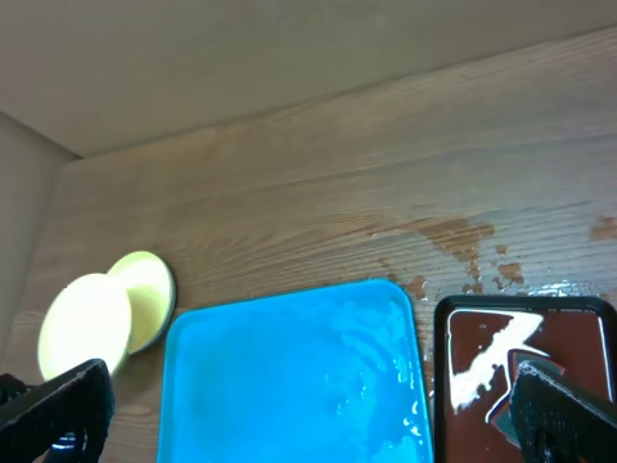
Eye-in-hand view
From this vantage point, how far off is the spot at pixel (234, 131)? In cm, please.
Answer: around 82.6 cm
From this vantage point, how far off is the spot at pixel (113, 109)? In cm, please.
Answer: around 85.3 cm
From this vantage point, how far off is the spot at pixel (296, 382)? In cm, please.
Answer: around 58.6 cm
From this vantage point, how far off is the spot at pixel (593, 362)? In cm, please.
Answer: around 44.4 cm
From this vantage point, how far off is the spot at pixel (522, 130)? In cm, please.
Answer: around 57.0 cm
